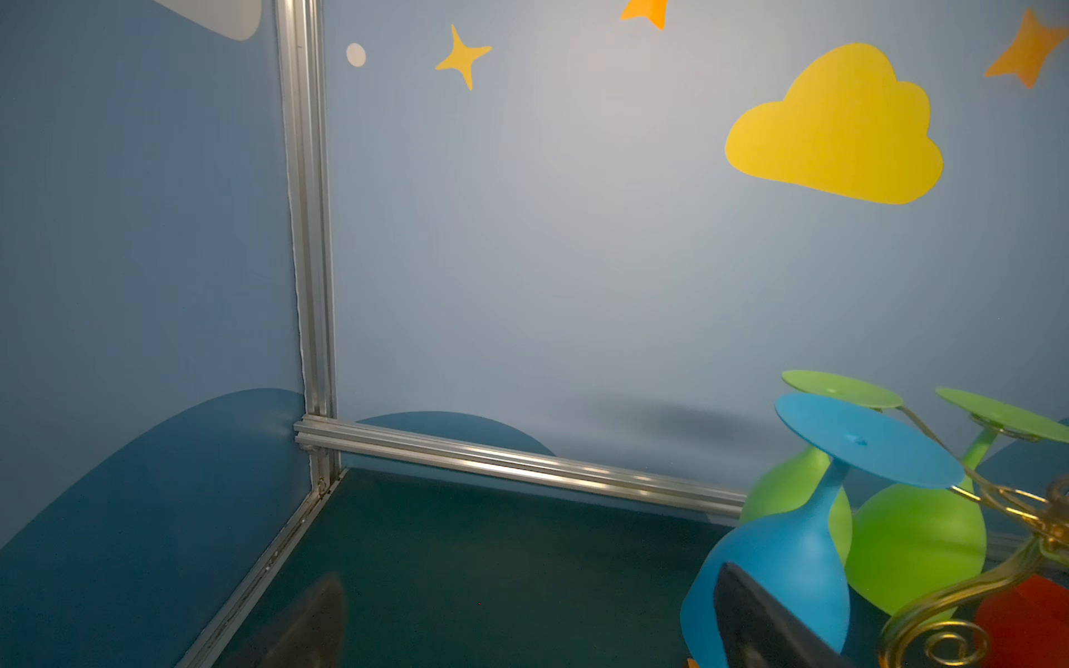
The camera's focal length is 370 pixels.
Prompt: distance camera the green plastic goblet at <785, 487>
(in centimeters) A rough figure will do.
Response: about 30 cm

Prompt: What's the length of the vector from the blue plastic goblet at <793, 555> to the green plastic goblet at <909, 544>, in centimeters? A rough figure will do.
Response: about 17 cm

